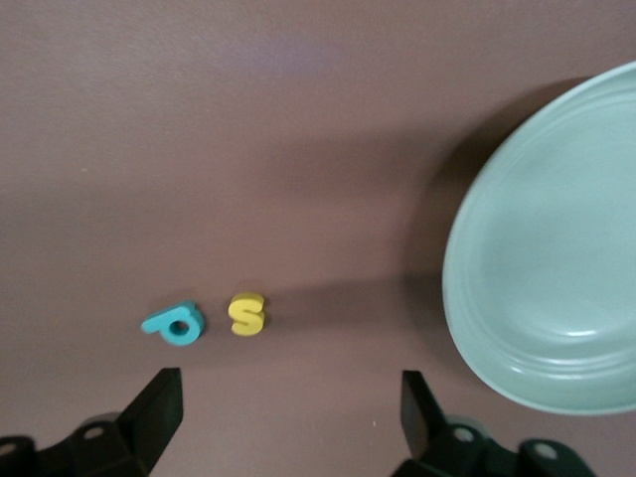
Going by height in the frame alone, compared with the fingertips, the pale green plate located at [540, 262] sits higher.
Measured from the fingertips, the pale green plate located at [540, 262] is 16 cm away.
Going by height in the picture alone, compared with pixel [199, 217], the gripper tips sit lower.
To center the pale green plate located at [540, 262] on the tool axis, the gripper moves 14 cm to the right and 4 cm up.
